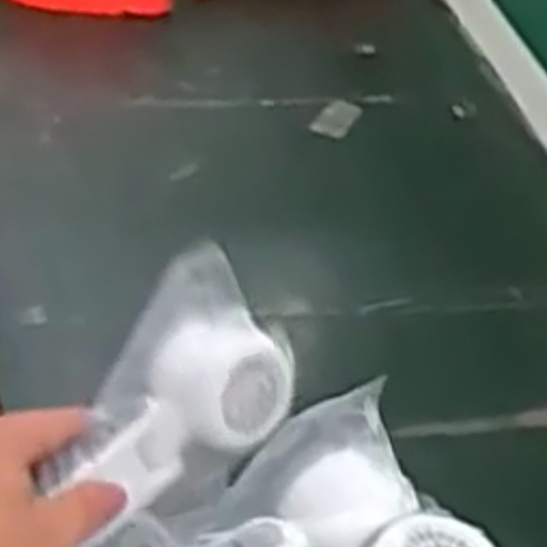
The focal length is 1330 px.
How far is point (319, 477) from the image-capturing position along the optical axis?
1.978 feet

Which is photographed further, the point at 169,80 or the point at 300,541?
the point at 169,80

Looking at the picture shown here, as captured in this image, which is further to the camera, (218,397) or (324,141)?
(324,141)

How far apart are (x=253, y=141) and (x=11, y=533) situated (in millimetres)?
458

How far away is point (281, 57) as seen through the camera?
3.438 feet

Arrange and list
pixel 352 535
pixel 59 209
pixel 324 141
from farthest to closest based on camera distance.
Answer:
1. pixel 324 141
2. pixel 59 209
3. pixel 352 535

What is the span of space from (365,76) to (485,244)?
0.221 meters

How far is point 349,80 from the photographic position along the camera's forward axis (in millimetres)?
1029

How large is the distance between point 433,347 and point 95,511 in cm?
26.7

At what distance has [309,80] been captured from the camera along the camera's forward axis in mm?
1027

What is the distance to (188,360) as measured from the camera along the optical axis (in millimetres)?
620

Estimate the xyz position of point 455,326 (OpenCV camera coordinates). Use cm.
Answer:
(10.7, 3.1, 79.3)

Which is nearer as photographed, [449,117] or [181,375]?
[181,375]

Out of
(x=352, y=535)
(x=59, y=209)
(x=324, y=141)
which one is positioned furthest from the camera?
(x=324, y=141)

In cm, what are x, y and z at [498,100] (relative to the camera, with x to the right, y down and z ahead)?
(16.5, -12.7, 100.1)

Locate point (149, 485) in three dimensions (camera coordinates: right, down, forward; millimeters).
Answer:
(-57, 98, 607)

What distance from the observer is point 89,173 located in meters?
0.869

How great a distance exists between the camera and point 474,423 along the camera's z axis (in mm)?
731

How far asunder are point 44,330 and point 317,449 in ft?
0.727

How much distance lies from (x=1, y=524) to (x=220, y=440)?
12.8 centimetres

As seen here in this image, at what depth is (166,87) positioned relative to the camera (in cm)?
95.4

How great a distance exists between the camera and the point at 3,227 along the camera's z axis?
81.7 cm

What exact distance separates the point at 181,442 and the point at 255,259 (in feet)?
0.752
